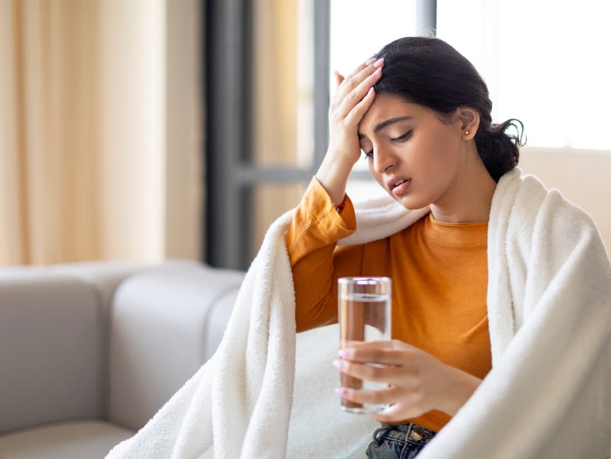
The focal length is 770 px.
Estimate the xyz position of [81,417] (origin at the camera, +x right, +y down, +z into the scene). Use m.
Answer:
(-0.64, 0.54, 2.22)

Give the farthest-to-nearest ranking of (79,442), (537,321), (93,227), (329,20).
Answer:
(93,227)
(329,20)
(79,442)
(537,321)

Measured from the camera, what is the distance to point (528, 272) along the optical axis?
1225 mm

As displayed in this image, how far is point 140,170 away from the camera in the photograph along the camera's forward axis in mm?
3263

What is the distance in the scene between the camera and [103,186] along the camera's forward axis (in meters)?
3.39

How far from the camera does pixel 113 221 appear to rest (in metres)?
3.36

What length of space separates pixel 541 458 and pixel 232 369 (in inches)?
21.5

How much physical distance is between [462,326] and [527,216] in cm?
22

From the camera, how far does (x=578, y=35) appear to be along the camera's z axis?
228cm

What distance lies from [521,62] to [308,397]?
1.32 metres

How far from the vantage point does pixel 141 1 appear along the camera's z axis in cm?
321

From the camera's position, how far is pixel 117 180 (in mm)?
3335

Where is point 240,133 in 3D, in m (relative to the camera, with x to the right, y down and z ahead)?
(-0.27, -0.41, 3.28)

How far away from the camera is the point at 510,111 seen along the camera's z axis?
91.8 inches

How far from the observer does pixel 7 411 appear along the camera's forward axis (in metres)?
2.07

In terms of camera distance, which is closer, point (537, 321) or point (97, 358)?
point (537, 321)

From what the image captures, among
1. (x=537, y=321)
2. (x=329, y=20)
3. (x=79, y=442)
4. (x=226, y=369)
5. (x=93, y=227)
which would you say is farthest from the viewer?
(x=93, y=227)

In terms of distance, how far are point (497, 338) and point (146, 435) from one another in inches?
27.8

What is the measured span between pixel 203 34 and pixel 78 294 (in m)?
1.52

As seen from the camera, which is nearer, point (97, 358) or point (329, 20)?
point (97, 358)

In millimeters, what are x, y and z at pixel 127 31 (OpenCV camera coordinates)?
(-754, -836, 3278)

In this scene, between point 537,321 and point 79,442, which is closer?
point 537,321

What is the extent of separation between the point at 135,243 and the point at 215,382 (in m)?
2.00
